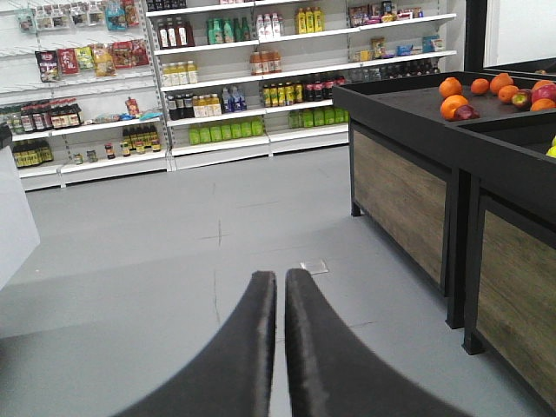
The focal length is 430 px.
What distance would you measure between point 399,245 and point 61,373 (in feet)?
4.651

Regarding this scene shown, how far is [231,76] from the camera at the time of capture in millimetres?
4135

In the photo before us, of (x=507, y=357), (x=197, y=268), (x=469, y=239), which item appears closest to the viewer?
(x=507, y=357)

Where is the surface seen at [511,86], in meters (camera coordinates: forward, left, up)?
(1.761, -0.955, 0.442)

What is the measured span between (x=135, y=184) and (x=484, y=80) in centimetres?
275.6

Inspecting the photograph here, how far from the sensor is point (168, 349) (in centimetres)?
161.1

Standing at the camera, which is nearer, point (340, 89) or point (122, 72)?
point (340, 89)

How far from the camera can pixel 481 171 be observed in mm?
1103

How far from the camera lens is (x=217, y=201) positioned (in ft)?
10.042

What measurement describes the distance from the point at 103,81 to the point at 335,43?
2.203 metres

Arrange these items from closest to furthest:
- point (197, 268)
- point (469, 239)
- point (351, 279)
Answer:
point (469, 239) → point (351, 279) → point (197, 268)

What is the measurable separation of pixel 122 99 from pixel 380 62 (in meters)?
2.411

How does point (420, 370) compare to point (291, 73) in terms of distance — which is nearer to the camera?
point (420, 370)

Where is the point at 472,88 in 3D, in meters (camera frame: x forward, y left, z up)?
(2.016, -0.912, 0.498)

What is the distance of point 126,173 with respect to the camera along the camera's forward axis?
3.904m

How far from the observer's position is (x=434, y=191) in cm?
149.3

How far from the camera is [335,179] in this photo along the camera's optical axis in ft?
10.553

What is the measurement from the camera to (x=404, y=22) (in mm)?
3878

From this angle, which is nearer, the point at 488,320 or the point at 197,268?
the point at 488,320

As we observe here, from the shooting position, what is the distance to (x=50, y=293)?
2104mm

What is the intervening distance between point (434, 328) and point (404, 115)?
0.764 metres

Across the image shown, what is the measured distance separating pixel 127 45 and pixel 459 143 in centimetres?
347.9

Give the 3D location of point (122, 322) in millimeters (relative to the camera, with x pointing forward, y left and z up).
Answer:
(1805, 639, -532)
